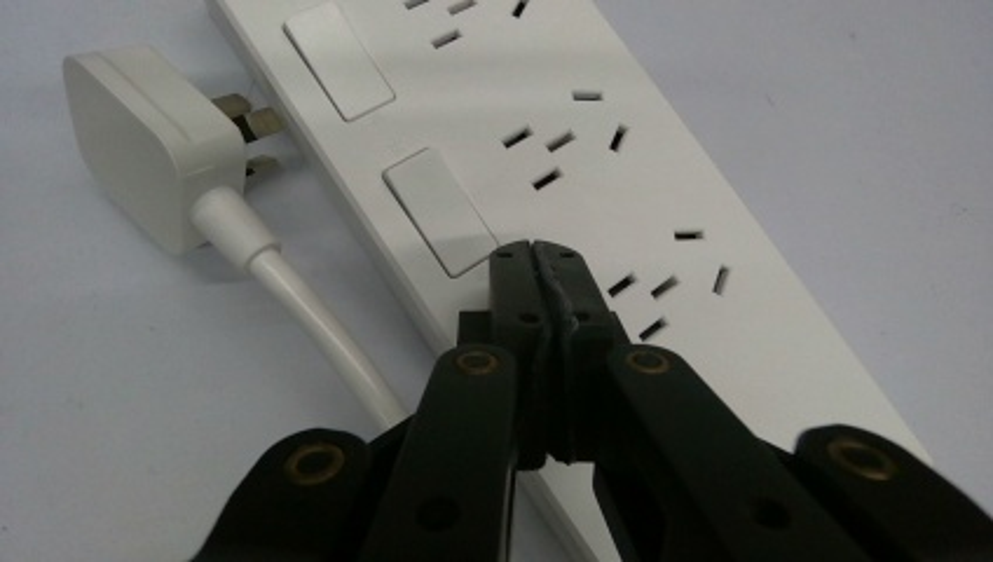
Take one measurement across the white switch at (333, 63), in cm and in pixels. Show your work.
Physical size ≈ 1.4 cm
Opposite edges: (314, 76), (361, 46)
Apparent size = sqrt((361 - 314)^2 + (76 - 46)^2) = 56 px
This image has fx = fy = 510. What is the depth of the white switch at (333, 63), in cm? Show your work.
Depth = focal length * physical size / apparent size = 510 * 1.4 / 56 = 12.8 cm
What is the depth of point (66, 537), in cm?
11.1
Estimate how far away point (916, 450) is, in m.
0.125
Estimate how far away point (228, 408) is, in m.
0.123
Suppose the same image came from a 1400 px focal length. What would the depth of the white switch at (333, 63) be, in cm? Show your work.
Depth = focal length * physical size / apparent size = 1400 * 1.4 / 56 = 35.0 cm
